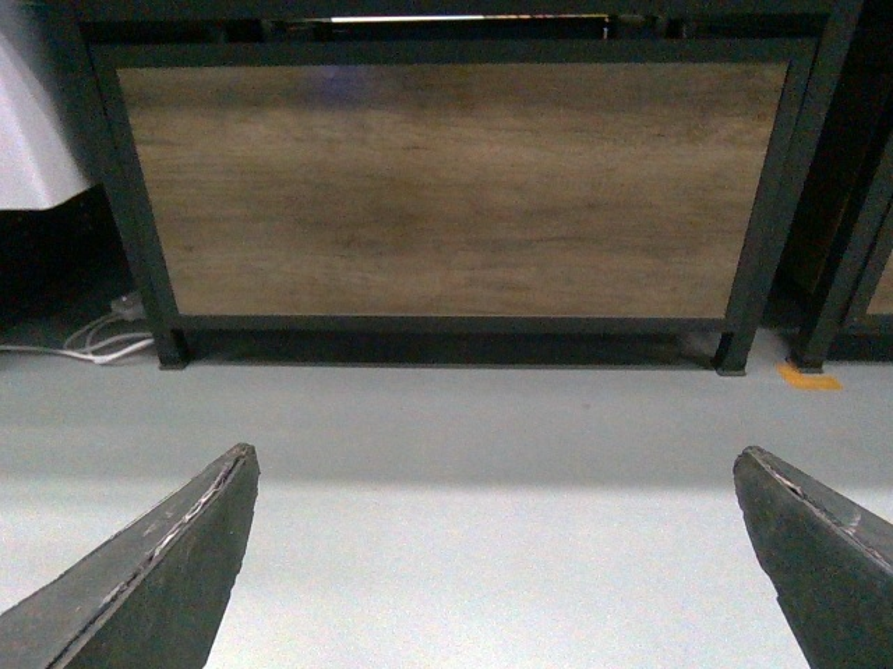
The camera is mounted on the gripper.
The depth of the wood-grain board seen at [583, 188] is 83.9 cm.
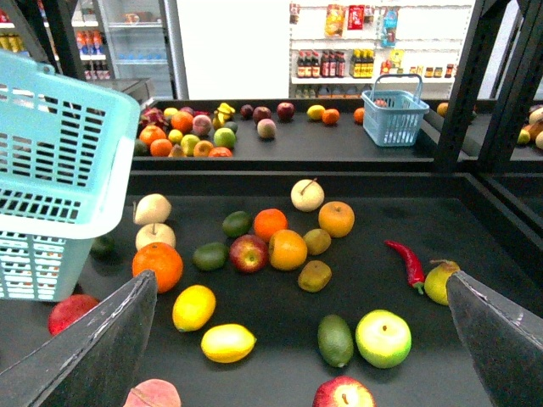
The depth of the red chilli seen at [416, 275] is 68.0 cm.
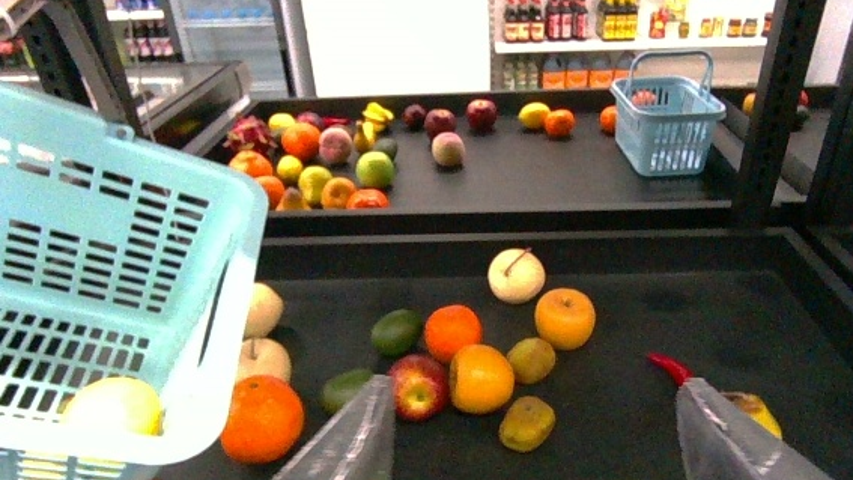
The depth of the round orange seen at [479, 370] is 73.5 cm.
